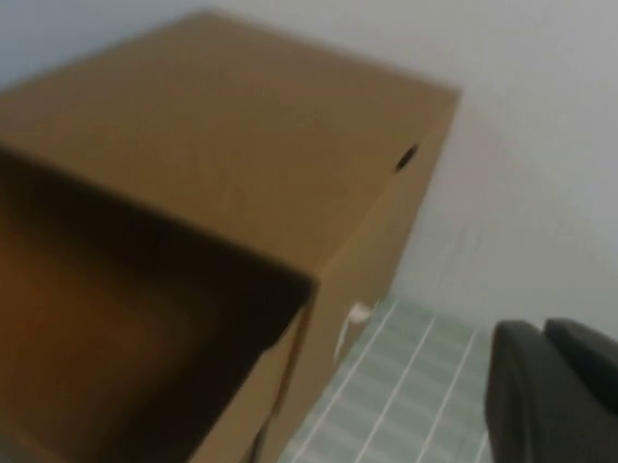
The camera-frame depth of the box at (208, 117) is 19.0in.
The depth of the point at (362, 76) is 23.2in.
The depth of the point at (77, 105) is 18.4in.
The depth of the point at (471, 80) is 23.8in.
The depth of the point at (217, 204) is 15.6in.
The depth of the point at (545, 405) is 3.2in.
